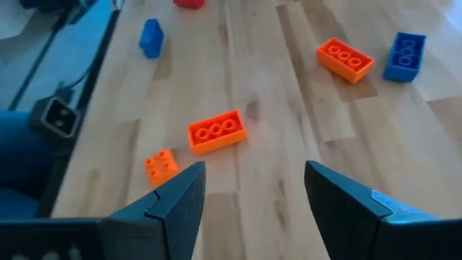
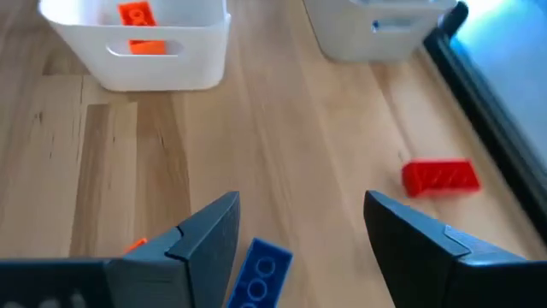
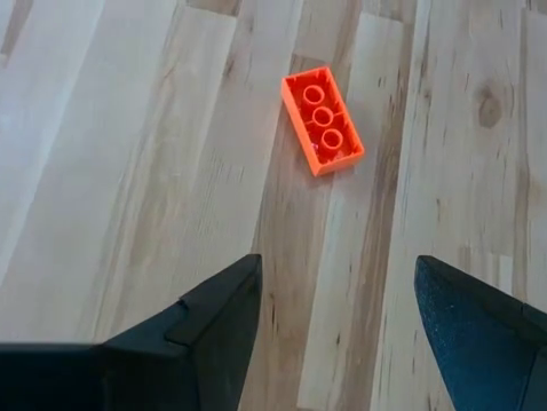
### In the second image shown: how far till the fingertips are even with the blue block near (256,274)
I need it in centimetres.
Approximately 5.9cm.

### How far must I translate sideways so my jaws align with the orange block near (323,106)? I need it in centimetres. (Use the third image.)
Left: 0.3cm.

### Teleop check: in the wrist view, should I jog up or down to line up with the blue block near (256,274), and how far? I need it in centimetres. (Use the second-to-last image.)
Down: 9.4cm.

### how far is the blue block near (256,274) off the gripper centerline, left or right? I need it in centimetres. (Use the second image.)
Left: 2.7cm.

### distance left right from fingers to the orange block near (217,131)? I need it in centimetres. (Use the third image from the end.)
Left: 3.2cm.

